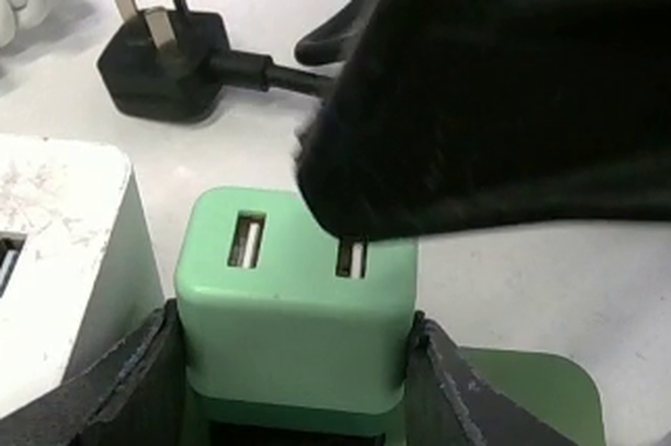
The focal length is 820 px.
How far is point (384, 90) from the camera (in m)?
0.08
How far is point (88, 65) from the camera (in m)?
0.28
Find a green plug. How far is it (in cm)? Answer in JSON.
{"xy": [296, 315], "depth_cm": 13.1}
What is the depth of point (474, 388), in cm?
10.7
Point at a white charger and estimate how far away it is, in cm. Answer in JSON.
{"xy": [23, 274], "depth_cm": 12.4}
